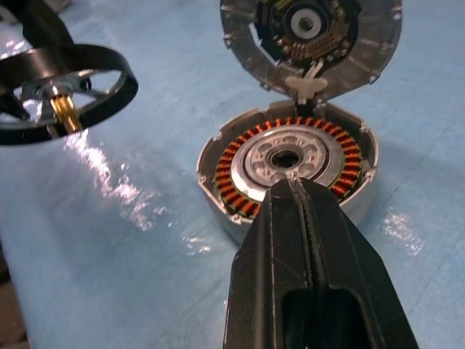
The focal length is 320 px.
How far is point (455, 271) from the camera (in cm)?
14.5
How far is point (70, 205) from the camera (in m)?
0.232
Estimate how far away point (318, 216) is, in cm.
7.6
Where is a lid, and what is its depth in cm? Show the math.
Location: (312, 24)
Edges: (223, 28), (400, 28)
Size in the image = 400 - 223 = 177 px
True size ≈ 9.4 cm
Distance = focal length · true size / size in the image = 320 · 9.4 / 177 = 17.0 cm
